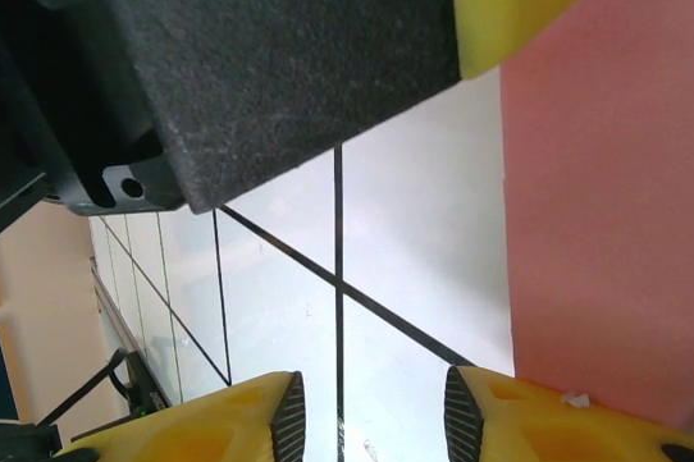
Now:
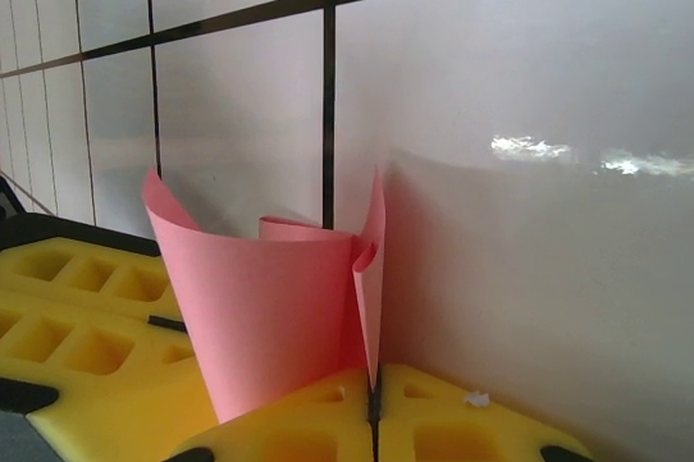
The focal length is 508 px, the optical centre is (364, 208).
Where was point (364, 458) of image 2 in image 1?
on the gripper
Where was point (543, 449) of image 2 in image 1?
on the gripper
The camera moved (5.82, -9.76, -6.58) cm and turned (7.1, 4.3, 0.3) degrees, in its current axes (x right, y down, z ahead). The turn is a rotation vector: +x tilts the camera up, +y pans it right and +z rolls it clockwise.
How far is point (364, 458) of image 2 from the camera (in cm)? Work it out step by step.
Same point in image 1: it moves with the camera, so can't triangulate
Depth: about 6.1 cm
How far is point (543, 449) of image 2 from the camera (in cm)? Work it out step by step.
Same point in image 1: it moves with the camera, so can't triangulate
Depth: about 6.1 cm
